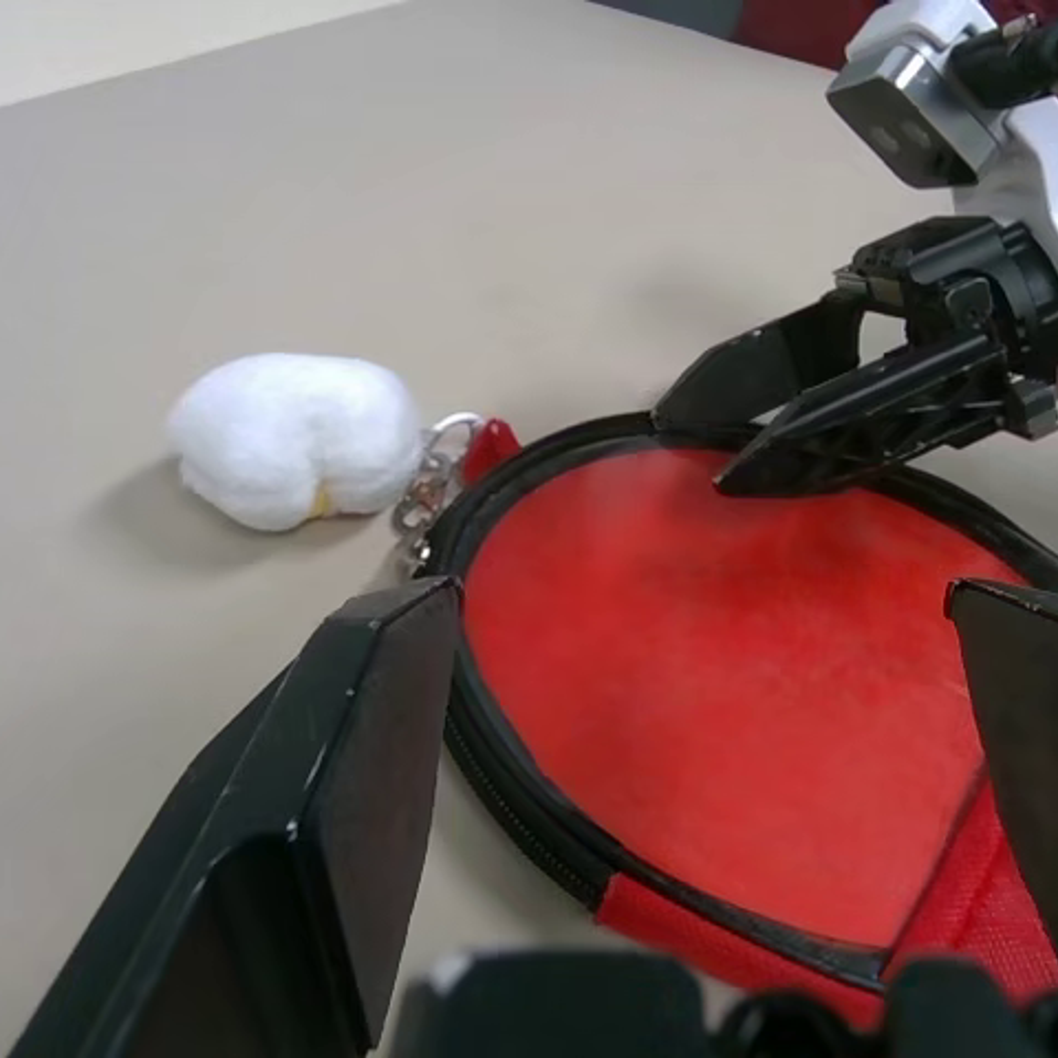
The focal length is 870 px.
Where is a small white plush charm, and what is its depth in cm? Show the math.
Position in the image: (287, 439)
Endpoints: (181, 460), (417, 413)
Size in the image = sqrt((417 - 181)**2 + (460 - 413)**2) = 241 px
Real size ~ 6.0 cm
Distance = focal length * real size / size in the image = 870 * 6.0 / 241 = 21.7 cm
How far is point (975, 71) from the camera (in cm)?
20.5
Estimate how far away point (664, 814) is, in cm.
18.9
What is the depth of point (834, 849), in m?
0.19
